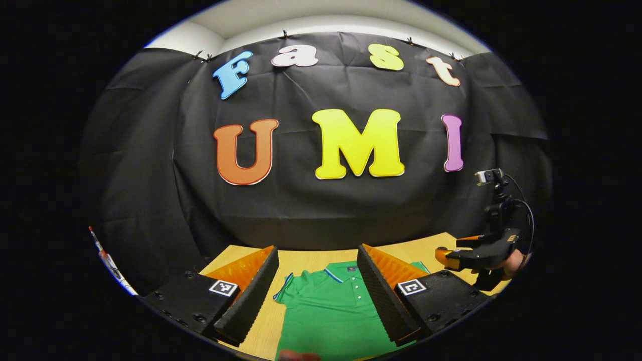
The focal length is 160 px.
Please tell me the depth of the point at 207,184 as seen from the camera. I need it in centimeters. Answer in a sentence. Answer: The point at 207,184 lies at roughly 57 cm from the camera.
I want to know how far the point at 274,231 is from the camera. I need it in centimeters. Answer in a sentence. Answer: The z-distance from the camera to the point at 274,231 is 60 cm.
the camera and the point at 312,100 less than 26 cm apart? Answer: Nope.
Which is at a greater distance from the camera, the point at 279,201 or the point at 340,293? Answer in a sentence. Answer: Out of the point at 279,201 and the point at 340,293, the one further from the camera is the point at 279,201.
